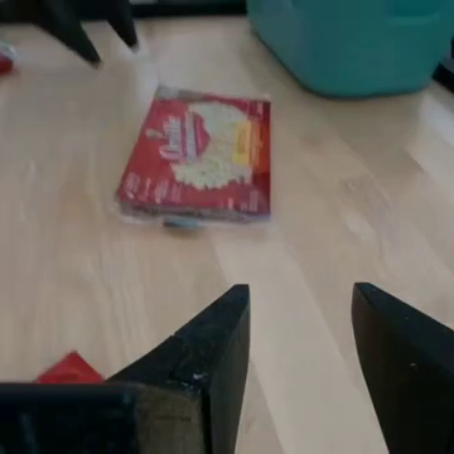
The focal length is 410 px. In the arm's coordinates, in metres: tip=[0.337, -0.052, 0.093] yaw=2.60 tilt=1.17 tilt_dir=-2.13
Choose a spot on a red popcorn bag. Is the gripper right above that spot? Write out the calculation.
Red popcorn bag: pixel (196, 175)
Where the gripper would land: (273, 441)
Gap right in the picture ≈ -0.055 m
Gap up in the picture ≈ 0.172 m
Picture right, in the arm's axes = (cos(yaw), sin(yaw)) = (cos(2.60), sin(2.60)) = (-0.857, 0.516)
Picture up, in the arm's axes = (-sin(yaw), cos(yaw)) = (-0.516, -0.857)
Move = gap right × picture right + gap up × picture up = -0.055 × (-0.857, 0.516) + 0.172 × (-0.516, -0.857) = (-0.042, -0.176) m
Goal = tip + move = (0.337, -0.052) + (-0.042, -0.176) = (0.295, -0.228) m
Length of the move = √((-0.042)² + (-0.176)²) = 0.181 m
Lined up (within 0.02 m)? 0.181 ≥ 0.02, so no
